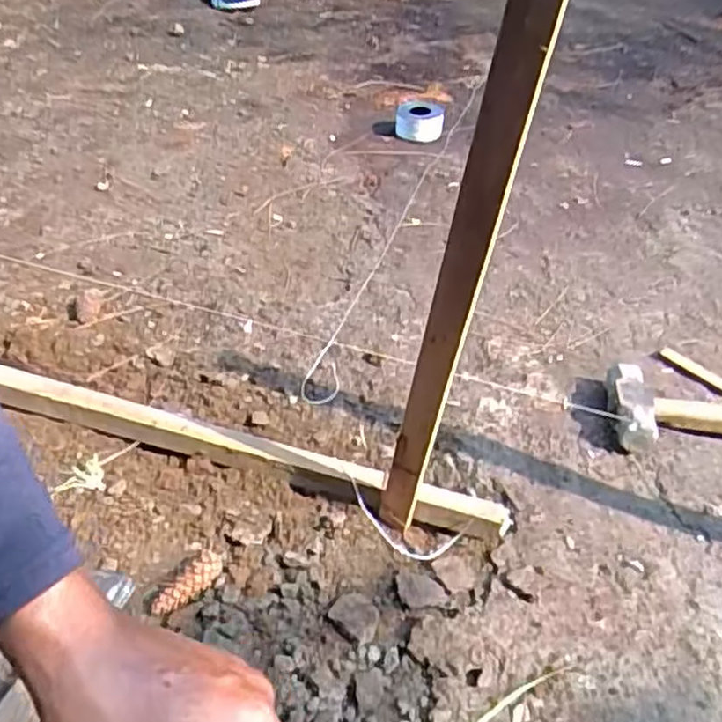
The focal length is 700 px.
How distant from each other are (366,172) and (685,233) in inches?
19.74

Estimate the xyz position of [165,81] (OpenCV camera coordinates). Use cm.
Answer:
(-36.0, -51.5, 127.8)

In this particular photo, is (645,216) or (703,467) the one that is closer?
(703,467)

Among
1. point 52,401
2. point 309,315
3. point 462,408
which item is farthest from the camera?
point 309,315

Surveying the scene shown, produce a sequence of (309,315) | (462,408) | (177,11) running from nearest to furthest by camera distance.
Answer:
(462,408)
(309,315)
(177,11)

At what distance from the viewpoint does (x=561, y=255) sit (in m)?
0.99

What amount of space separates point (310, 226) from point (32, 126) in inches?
19.74

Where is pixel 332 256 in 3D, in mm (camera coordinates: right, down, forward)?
(-39, -144, 964)

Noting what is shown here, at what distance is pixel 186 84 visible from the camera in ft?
4.18

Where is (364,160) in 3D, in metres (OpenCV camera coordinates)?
(0.005, -0.331, 1.145)

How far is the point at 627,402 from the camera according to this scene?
0.74m

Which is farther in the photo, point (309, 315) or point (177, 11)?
point (177, 11)

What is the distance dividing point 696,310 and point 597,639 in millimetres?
509

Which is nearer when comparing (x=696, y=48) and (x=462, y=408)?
(x=462, y=408)

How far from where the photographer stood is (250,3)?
1.57 m

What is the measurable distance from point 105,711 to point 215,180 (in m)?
0.91

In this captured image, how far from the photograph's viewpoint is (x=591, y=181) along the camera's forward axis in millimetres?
1159

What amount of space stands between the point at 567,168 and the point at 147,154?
69.8cm

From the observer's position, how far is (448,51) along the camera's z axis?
5.107 feet

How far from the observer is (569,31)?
172.1 centimetres

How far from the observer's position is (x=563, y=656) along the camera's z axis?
0.58 metres

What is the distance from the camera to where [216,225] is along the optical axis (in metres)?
0.99

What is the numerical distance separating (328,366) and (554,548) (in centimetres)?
30.7
